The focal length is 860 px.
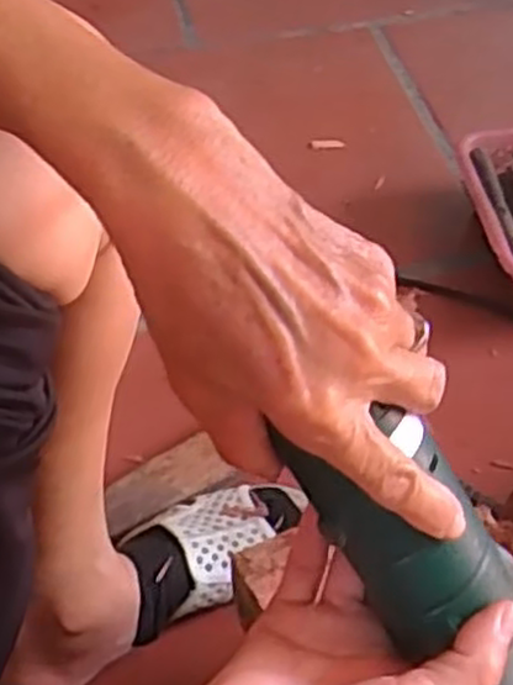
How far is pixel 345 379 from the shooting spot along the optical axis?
272mm

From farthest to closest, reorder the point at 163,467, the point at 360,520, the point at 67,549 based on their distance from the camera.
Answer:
the point at 163,467, the point at 67,549, the point at 360,520

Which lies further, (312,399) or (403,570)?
(403,570)

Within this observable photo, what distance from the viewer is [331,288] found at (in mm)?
275

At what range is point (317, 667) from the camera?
1.166ft

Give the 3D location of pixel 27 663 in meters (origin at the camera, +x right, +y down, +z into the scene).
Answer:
(-0.142, 0.201, 0.596)

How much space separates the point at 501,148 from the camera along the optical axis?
900mm

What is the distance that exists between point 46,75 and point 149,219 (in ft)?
0.202

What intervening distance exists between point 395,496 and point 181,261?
10.7 cm

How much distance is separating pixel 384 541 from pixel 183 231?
0.464 ft

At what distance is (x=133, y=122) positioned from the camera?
0.888 feet

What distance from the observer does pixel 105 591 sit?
59.0 centimetres

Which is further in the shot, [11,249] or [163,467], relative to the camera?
[163,467]

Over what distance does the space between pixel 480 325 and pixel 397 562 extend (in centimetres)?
53.5

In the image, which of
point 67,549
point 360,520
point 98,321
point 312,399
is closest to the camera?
point 312,399

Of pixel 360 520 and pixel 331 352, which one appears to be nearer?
pixel 331 352

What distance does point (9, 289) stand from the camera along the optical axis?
0.377m

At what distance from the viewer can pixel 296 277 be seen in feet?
0.892

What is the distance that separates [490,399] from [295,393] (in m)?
0.541

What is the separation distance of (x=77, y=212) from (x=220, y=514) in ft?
1.171

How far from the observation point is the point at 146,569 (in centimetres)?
62.1

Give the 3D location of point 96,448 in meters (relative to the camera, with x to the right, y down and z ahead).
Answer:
(-0.088, 0.058, 0.512)

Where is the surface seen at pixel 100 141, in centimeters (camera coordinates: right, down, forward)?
(-4.8, -6.3, 26.9)
